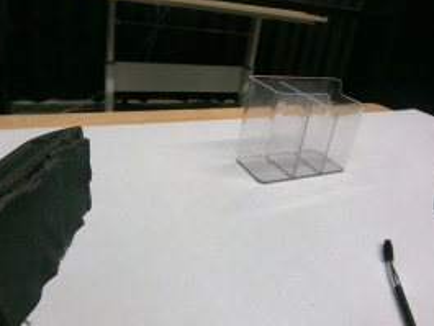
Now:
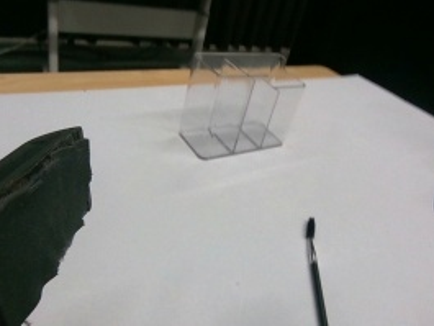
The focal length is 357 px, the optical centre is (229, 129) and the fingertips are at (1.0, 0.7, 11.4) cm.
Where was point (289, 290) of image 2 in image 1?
[372, 314]
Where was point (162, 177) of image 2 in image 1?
[222, 200]
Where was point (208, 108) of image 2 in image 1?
[264, 138]
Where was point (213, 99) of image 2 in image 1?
[269, 130]
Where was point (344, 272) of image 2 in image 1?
out of view
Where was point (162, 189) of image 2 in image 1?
[222, 210]
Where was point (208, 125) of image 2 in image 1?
[265, 152]
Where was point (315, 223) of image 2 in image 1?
[392, 246]
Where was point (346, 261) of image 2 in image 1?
out of view
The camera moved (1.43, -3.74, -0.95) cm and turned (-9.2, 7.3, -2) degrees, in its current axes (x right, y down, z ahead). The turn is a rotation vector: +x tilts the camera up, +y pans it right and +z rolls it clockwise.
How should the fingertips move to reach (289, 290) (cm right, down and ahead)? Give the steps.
Same point in image 1: (372, 314)
Lens distortion: small
Corrected for the turn = (372, 314) rotated by (9.2, -7.3, 2) degrees = (309, 244)
Parallax in y = 244 - 290 = -46 px
Pixels from centre = 244 - 129 = 115 px
Depth = (focal length × move down - pixels from centre × move ahead) / parallax = (357 × (-3.74) - 115 × (-0.95)) / (-46) = (-1335.18 - (-109.25)) / (-46) = -1225.93 / (-46) = 26.7 cm
Right of the camera = (x - centre x) × depth / focal length = (289 - 229) × 26.7 / 357 = 4.5 cm
Down from the camera = (y - centre y) × depth / focal length = (290 - 129) × 26.7 / 357 = 12.0 cm
From the fingertips = (right, down, depth) - fingertips = (4.5, 12.0, 26.7) - (1.0, 0.7, 11.4) = (3.5, 11.3, 15.3) cm
Between the fingers? no
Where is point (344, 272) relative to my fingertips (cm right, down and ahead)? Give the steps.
Same point in image 1: out of view, so can't triangulate
Depth ≈ 30.3 cm
Right of the camera ≈ 9.9 cm
Down from the camera ≈ 12.2 cm
From the fingertips = (right, down, depth) - fingertips = (9.9, 12.2, 30.3) - (1.0, 0.7, 11.4) = (8.9, 11.5, 18.9) cm
Between the fingers? no
